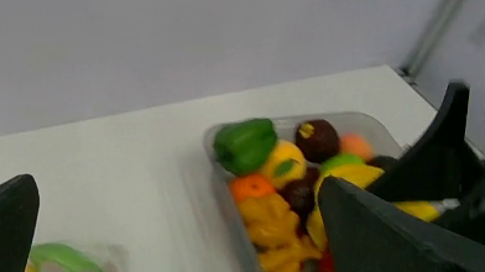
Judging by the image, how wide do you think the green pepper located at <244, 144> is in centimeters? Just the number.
9.4
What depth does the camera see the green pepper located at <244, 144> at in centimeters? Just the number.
65.5
